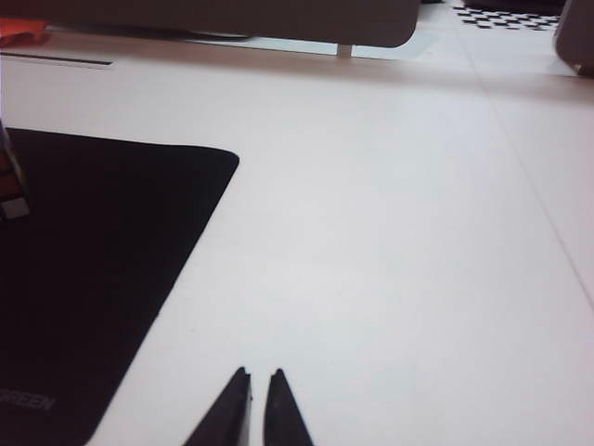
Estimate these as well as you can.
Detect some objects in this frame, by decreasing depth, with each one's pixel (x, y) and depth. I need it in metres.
- black and white checkerboard: [481, 19]; 0.933 m
- orange object: [12, 31]; 0.632 m
- black mouse pad: [109, 230]; 0.310 m
- rubik's cube: [13, 202]; 0.309 m

